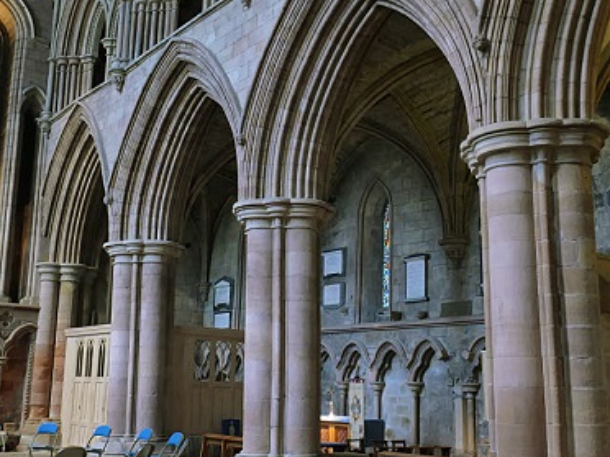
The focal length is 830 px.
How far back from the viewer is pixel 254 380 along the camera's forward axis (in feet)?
36.3

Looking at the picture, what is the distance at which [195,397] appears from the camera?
14819mm

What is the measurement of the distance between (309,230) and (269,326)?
4.70 feet

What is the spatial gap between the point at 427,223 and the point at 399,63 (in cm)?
483

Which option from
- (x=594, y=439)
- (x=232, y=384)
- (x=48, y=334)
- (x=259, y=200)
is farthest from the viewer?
(x=48, y=334)

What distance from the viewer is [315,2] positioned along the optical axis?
1144 cm

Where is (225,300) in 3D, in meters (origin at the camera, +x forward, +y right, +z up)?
(23.57, -2.27, -2.06)

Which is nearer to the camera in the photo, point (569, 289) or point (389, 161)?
point (569, 289)

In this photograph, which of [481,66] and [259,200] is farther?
[259,200]

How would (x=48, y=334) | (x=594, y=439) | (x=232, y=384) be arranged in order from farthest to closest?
1. (x=48, y=334)
2. (x=232, y=384)
3. (x=594, y=439)

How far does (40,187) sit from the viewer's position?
1958 centimetres

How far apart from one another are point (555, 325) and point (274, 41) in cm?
627

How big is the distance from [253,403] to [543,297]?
4.67 metres

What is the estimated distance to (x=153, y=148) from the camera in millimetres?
15267

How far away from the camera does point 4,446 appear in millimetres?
17530

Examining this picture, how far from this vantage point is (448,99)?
652 inches

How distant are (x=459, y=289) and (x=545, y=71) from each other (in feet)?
31.3

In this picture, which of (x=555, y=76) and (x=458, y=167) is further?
(x=458, y=167)

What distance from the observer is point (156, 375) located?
14.1 m

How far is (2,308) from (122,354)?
5711mm

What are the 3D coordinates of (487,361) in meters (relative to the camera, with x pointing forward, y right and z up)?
(8.01, 1.77, -1.28)

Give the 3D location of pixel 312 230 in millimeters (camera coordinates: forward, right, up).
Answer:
(11456, 102, -22)

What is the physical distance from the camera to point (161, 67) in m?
14.9
